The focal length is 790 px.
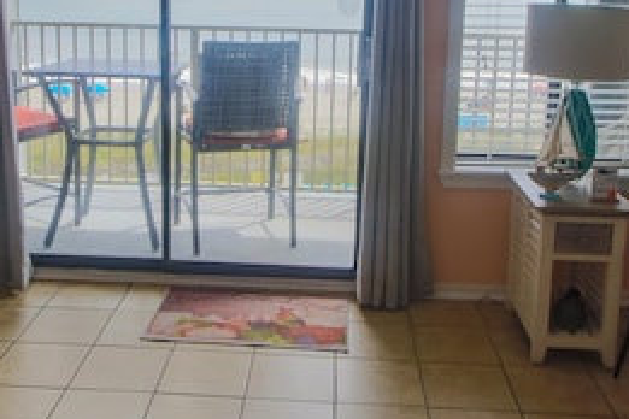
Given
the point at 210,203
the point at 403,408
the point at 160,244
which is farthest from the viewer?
the point at 210,203

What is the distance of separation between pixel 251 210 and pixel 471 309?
1686 millimetres

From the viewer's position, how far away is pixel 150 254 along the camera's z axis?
4.10 m

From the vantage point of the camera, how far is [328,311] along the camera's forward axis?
3.55 metres

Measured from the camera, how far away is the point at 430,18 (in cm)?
335

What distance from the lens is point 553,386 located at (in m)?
2.99

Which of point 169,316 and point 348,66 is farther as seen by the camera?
point 348,66

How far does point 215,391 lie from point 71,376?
0.54 m

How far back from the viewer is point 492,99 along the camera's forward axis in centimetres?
351

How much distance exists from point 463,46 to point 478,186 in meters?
0.63

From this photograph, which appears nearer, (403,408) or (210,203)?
(403,408)

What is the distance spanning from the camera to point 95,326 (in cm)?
334

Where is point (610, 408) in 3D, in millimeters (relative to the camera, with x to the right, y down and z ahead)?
(1025, 678, 2864)

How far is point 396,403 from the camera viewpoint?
2852 mm

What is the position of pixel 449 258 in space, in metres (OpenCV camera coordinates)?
(0.61, 0.22, 3.67)

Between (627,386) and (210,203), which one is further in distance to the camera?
(210,203)

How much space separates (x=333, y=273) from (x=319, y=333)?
0.50 metres

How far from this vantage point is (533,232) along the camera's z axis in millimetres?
3151

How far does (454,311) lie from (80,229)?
7.03 feet

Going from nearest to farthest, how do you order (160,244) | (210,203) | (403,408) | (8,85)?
1. (403,408)
2. (8,85)
3. (160,244)
4. (210,203)

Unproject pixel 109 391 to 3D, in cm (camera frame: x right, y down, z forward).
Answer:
(-73, 64, 286)

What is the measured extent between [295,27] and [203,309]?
1973 millimetres

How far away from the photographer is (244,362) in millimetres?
3095
